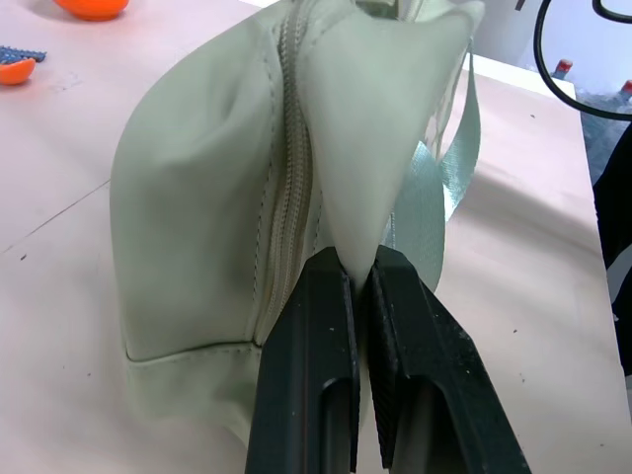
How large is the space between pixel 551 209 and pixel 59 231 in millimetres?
404

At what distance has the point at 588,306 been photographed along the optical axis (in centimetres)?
28.0

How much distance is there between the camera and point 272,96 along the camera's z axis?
0.087 m

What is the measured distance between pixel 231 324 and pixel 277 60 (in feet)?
0.236

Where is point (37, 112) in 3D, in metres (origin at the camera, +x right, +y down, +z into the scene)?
(-0.251, -0.110, 0.337)

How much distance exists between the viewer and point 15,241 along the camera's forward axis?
0.239 meters

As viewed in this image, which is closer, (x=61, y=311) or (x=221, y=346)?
(x=221, y=346)

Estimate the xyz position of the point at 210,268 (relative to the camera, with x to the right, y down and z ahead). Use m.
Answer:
(-0.029, 0.009, 0.105)

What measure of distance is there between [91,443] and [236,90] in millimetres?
168

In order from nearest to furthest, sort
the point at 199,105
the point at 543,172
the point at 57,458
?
the point at 199,105
the point at 57,458
the point at 543,172

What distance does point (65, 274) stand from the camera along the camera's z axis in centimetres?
22.8

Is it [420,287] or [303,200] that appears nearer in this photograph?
[420,287]

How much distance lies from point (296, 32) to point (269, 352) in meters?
0.071

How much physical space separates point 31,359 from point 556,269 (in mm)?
351

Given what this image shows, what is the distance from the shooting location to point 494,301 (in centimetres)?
26.7

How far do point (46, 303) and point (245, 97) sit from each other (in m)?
0.197

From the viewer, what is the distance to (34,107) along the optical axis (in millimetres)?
341

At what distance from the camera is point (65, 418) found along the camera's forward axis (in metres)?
0.173

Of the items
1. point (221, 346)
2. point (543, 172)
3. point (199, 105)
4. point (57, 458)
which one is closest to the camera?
point (199, 105)

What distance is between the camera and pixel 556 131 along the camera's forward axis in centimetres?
48.7

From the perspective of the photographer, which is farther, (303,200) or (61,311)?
(61,311)

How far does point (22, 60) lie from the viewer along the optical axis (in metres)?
0.371

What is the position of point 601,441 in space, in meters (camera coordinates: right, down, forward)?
(0.153, 0.112, 0.207)
